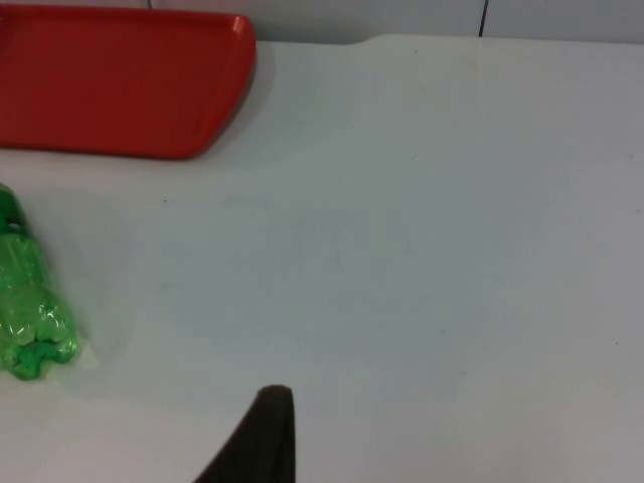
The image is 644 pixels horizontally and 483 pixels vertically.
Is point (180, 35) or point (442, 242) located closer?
point (442, 242)

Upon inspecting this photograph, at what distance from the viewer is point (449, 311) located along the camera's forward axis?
0.475 m

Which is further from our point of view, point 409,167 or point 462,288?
point 409,167

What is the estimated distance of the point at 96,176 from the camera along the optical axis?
58.4 cm

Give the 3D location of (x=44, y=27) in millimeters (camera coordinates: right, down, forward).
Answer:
(-336, -282, 753)

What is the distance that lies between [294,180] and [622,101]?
1.163 ft

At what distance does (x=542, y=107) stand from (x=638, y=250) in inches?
7.86

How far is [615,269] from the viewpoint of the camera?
1.633 feet

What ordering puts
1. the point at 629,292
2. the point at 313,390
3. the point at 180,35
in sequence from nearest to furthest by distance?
the point at 313,390 < the point at 629,292 < the point at 180,35

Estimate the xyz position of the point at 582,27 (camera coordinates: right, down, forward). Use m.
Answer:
(0.297, -0.263, 0.704)

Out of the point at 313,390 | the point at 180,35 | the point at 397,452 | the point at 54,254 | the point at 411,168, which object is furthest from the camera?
the point at 180,35

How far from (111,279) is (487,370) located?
304mm

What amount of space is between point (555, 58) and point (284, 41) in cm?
31.9

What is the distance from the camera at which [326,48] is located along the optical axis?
0.720 m

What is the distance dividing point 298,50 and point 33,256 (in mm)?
400

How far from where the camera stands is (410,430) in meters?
0.413

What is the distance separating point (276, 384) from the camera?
0.437 meters

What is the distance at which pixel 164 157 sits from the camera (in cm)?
59.5

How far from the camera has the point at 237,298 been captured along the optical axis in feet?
1.600

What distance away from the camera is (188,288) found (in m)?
0.495

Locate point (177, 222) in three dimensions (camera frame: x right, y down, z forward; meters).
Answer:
(-0.127, -0.032, 0.543)

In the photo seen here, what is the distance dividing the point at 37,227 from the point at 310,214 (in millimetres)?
239
